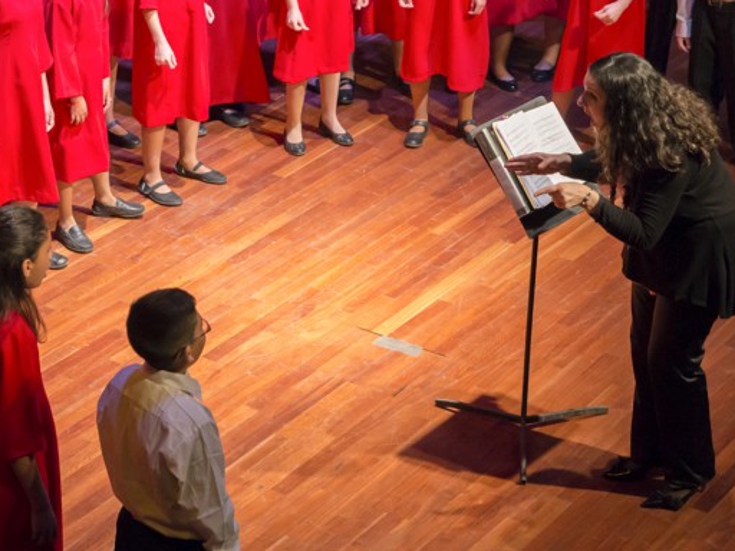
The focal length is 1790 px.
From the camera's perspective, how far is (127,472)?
3.64 meters

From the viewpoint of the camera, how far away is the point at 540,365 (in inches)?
219

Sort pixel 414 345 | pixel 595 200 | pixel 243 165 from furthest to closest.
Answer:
pixel 243 165
pixel 414 345
pixel 595 200

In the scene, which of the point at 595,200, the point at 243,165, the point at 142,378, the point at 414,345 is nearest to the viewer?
the point at 142,378

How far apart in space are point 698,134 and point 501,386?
1.22 metres

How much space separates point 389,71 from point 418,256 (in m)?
1.64

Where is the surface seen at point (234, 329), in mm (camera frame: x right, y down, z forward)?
(-419, 169, 5678)

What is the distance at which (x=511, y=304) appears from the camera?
5858mm

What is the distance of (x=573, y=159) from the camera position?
188 inches

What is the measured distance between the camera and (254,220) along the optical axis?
6.32 meters

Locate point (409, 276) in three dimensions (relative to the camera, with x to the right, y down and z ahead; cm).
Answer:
(14, 0, 602)

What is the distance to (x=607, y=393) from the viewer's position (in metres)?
5.43

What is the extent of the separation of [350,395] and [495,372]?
463mm

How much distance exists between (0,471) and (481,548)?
1436 mm

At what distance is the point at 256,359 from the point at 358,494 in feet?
2.44

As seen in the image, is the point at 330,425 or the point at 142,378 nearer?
the point at 142,378

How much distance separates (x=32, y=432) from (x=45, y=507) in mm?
171

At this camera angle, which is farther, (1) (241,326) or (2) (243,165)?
(2) (243,165)

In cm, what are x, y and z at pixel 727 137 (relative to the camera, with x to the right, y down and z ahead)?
(140, -54, 695)

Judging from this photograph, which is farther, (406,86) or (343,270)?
(406,86)

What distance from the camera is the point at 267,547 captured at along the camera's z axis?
474 centimetres

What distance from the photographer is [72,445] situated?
5105mm

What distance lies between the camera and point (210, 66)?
6833mm
